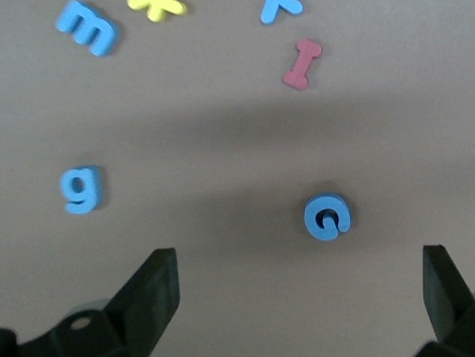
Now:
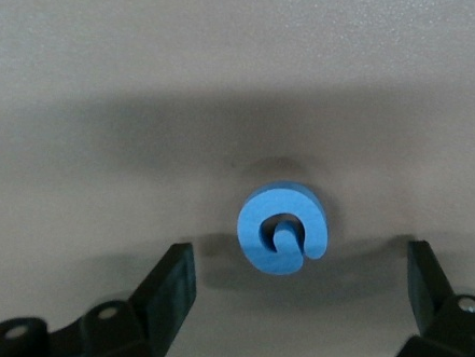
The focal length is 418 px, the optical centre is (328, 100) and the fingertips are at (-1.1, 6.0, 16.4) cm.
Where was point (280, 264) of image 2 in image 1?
[326, 235]
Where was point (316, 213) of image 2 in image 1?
[344, 208]
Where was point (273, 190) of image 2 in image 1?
[322, 197]
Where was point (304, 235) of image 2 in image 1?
[338, 219]
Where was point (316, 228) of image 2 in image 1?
[344, 216]
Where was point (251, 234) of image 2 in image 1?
[311, 219]
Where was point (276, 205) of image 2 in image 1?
[324, 205]
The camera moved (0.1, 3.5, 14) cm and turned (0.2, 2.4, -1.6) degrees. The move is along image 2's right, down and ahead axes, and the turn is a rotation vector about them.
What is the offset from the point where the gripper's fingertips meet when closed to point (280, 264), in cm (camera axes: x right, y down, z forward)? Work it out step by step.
In image 1: (326, 235)
Lens distortion: small
Without the rotation = (326, 235) rotated by (-0.2, -2.4, 1.6) degrees = (305, 236)
Parallax in y = 236 − 264 = -28 px
Pixels from centre = 236 − 100 = 136 px
Depth = (focal length × move down − pixels from centre × move ahead) ÷ parallax = (418 × 3.5 − 136 × 14) ÷ (-28) = (1463 − 1904) ÷ (-28) = -441 ÷ (-28) = 15.8 cm
Right of the camera = (x − centre x) × depth ÷ focal length = (280 − 328) × 15.8 ÷ 418 = -1.8 cm
Down from the camera = (y − centre y) × depth ÷ focal length = (264 − 100) × 15.8 ÷ 418 = 6.2 cm
Offset = (right, down, depth) − fingertips = (-1.8, 6.2, 15.8) − (-1.1, 6.0, 16.4) = (-0.7, 0.2, -0.6) cm
Between the fingers? yes
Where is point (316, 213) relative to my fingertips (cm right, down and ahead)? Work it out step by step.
In image 1: (344, 208)
Lens distortion: small
Without the rotation = (344, 208) rotated by (-0.2, -2.4, 1.6) degrees = (323, 210)
Parallax in x = 323 − 316 = 7 px, too small to triangulate
Estimated depth ≈ 14.5 cm
Right of the camera = (x − centre x) × depth ÷ focal length = (316 − 328) × 14.5 ÷ 418 = -0.4 cm
Down from the camera = (y − centre y) × depth ÷ focal length = (213 − 100) × 14.5 ÷ 418 = 3.9 cm
Offset = (right, down, depth) − fingertips = (-0.4, 3.9, 14.5) − (-1.1, 6.0, 16.4) = (0.7, -2.1, -1.9) cm
Between the fingers? no
